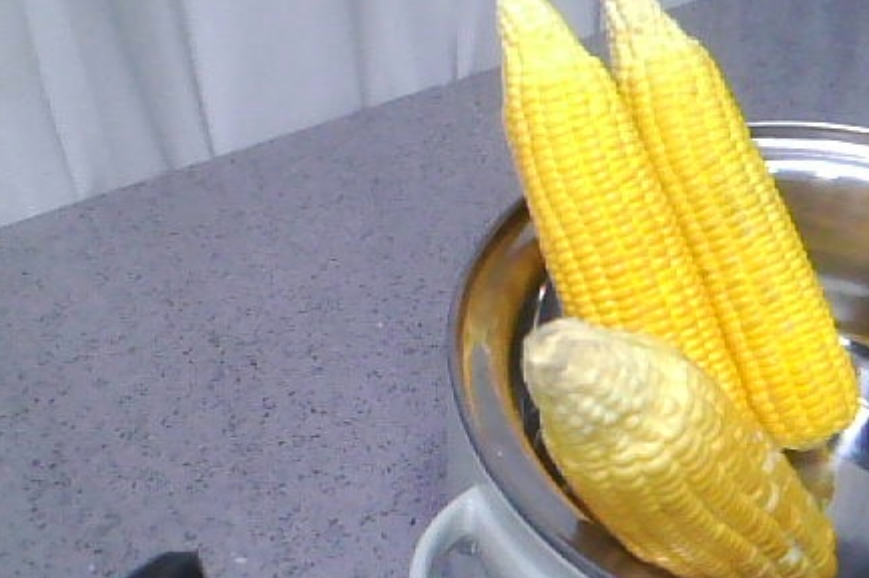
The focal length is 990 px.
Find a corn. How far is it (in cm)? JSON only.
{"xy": [673, 468], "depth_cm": 21.3}
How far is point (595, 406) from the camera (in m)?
0.197
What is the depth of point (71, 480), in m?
0.433
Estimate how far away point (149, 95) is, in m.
0.581
